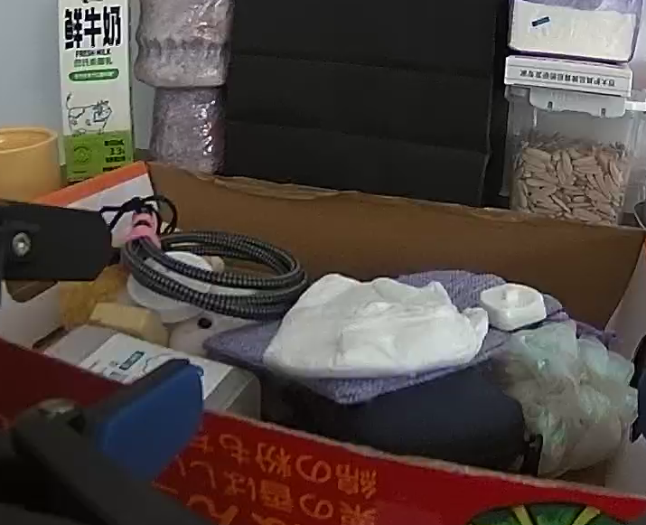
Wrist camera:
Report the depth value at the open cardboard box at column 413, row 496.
17.0 cm
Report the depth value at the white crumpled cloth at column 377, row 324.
22.7 cm
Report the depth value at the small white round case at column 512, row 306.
27.8 cm
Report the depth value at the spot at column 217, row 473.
19.5 cm
